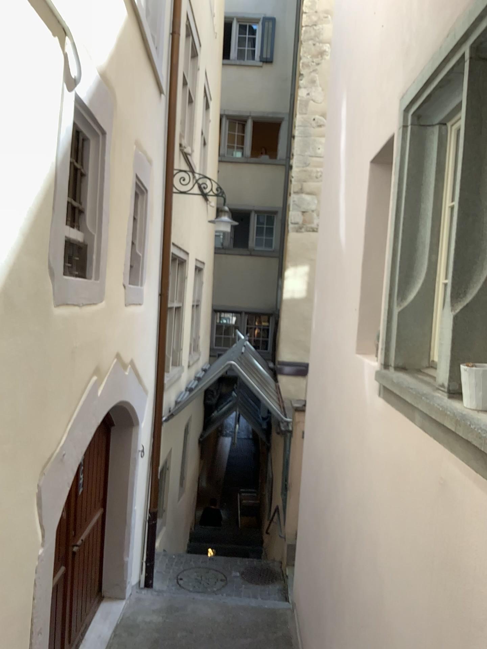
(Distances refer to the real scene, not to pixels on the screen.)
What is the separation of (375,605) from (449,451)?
3.90 ft

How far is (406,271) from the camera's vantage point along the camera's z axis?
8.71ft

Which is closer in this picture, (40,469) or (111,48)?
(40,469)

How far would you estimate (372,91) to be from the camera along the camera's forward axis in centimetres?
329

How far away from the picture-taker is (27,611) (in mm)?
2705

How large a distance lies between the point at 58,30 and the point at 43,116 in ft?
1.46

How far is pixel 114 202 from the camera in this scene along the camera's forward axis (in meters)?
3.92

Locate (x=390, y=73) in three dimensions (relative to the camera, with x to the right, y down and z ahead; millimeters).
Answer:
(759, -1294, 2830)

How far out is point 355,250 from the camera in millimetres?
3572

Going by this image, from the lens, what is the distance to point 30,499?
2584 millimetres

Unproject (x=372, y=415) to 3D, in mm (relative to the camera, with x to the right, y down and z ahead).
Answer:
(655, 476, 2781)

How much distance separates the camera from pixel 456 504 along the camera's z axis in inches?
64.3

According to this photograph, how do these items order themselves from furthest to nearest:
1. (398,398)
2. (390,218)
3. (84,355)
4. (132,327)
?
(132,327) > (84,355) > (390,218) > (398,398)

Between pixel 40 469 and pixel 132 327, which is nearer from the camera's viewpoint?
pixel 40 469

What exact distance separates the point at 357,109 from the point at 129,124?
170 centimetres

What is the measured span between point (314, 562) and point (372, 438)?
6.95 feet

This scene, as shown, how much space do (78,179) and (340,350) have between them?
83.7 inches

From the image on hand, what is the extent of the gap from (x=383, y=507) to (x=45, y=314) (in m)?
1.81

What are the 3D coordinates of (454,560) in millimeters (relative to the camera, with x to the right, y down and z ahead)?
(629, 714, 1637)

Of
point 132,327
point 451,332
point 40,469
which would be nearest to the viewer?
point 451,332

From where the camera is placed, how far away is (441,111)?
2.36 meters

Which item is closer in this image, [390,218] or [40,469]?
[40,469]

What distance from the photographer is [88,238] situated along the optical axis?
342 centimetres
